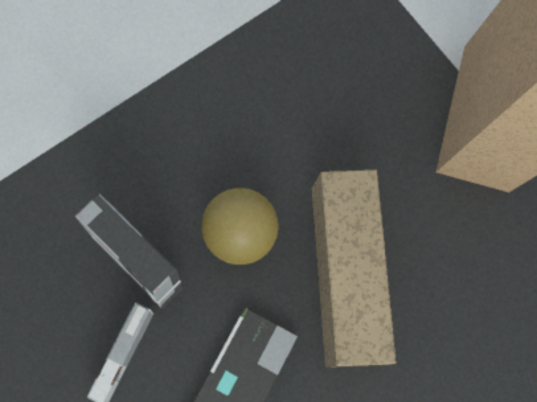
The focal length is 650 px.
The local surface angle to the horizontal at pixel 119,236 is 0 degrees.
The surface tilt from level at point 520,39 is 90 degrees.
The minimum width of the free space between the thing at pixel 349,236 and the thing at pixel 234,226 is 2.3 centimetres.
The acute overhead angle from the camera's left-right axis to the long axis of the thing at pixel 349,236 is 86 degrees.
